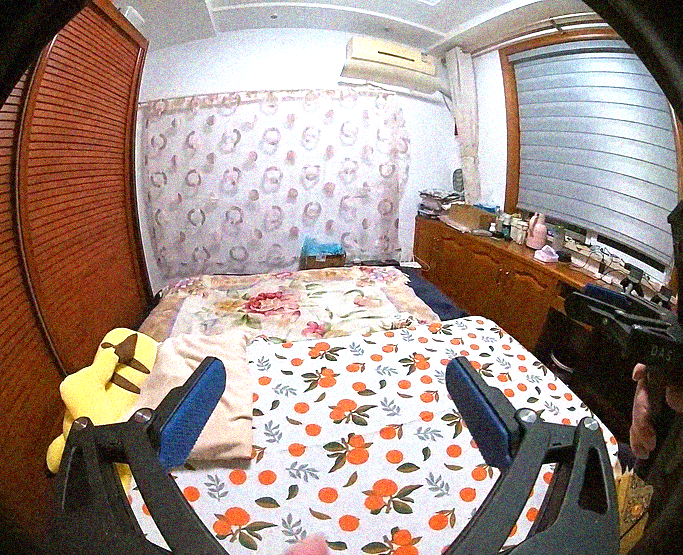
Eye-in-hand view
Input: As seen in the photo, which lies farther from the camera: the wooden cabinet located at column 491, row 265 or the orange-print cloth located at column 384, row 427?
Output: The wooden cabinet
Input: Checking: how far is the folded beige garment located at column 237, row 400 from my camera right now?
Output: 0.302 meters
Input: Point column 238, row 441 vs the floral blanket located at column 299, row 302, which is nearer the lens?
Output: Point column 238, row 441
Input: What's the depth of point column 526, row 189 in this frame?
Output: 1.524 meters
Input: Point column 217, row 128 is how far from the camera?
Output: 1.650 meters
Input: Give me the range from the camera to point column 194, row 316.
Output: 1.028 meters
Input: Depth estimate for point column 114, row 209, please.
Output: 0.804 meters
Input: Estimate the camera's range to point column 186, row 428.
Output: 0.070 meters
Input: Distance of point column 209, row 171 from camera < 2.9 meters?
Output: Yes
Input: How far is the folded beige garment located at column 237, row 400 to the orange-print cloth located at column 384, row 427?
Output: 0.194 meters
